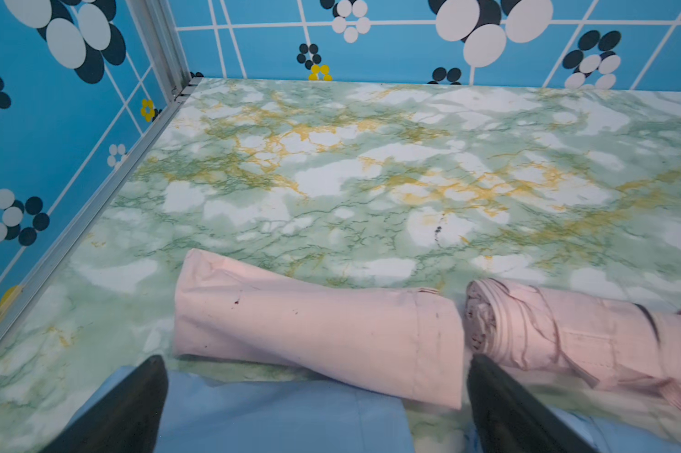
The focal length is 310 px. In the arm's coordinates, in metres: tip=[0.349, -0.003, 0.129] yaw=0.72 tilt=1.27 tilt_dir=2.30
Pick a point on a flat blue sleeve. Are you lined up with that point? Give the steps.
Flat blue sleeve: at (261, 434)
Spot straight below the gripper: (315, 436)
Gap right in the picture ≈ -0.028 m
Gap up in the picture ≈ 0.000 m
Picture right, in the arm's axes = (cos(yaw), sin(yaw)) = (cos(0.72), sin(0.72)) = (0.752, 0.659)
Picture up, in the arm's axes = (-sin(yaw), cos(yaw)) = (-0.659, 0.752)
Move = gap right × picture right + gap up × picture up = -0.028 × (0.752, 0.659) + 0.000 × (-0.659, 0.752) = (-0.021, -0.018) m
Goal = tip + move = (0.349, -0.003) + (-0.021, -0.018) = (0.328, -0.021) m
Length of the move = √((-0.021)² + (-0.018)²) = 0.028 m
Lined up (within 0.02 m)? 0.028 ≥ 0.02, so no
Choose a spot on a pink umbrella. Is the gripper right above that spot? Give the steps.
Pink umbrella: at (599, 342)
Spot straight below the gripper: (315, 436)
Gap right in the picture ≈ 0.161 m
Gap up in the picture ≈ 0.036 m
Picture right, in the arm's axes = (cos(yaw), sin(yaw)) = (cos(0.72), sin(0.72)) = (0.752, 0.659)
Picture up, in the arm's axes = (-sin(yaw), cos(yaw)) = (-0.659, 0.752)
Move = gap right × picture right + gap up × picture up = 0.161 × (0.752, 0.659) + 0.036 × (-0.659, 0.752) = (0.097, 0.133) m
Goal = tip + move = (0.349, -0.003) + (0.097, 0.133) = (0.446, 0.130) m
Length of the move = √(0.097² + 0.133²) = 0.165 m
Lined up (within 0.02 m)? 0.165 ≥ 0.02, so no
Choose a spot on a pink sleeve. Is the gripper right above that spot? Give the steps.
Pink sleeve: at (309, 328)
Spot straight below the gripper: (315, 436)
Gap right in the picture ≈ -0.002 m
Gap up in the picture ≈ 0.046 m
Picture right, in the arm's axes = (cos(yaw), sin(yaw)) = (cos(0.72), sin(0.72)) = (0.752, 0.659)
Picture up, in the arm's axes = (-sin(yaw), cos(yaw)) = (-0.659, 0.752)
Move = gap right × picture right + gap up × picture up = -0.002 × (0.752, 0.659) + 0.046 × (-0.659, 0.752) = (-0.032, 0.033) m
Goal = tip + move = (0.349, -0.003) + (-0.032, 0.033) = (0.317, 0.030) m
Length of the move = √((-0.032)² + 0.033²) = 0.046 m
Lined up (within 0.02 m)? 0.046 ≥ 0.02, so no
